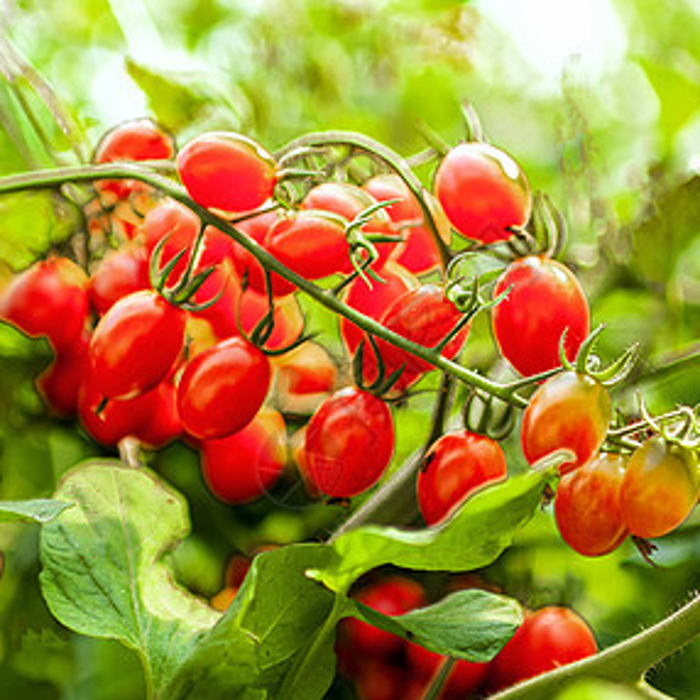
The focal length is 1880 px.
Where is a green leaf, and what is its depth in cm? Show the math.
Pixel: (121, 566)
Endpoints: (81, 466), (167, 686)
Apparent size = √((167 - 81)² + (686 - 466)²) = 236 px
Physical size ≈ 6.3 cm
Depth = focal length × physical size / apparent size = 1880 × 6.3 / 236 = 50.2 cm
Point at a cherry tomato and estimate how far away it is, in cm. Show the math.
Pixel: (539, 314)
Endpoints: (534, 373), (542, 258)
Apparent size = √((542 - 534)² + (373 - 258)²) = 115 px
Physical size ≈ 3.3 cm
Depth = focal length × physical size / apparent size = 1880 × 3.3 / 115 = 53.9 cm
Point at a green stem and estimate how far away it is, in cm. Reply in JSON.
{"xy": [214, 223], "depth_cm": 54.5}
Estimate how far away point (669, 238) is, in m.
0.695
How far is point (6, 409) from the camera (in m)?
0.595
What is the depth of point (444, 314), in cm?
53.3
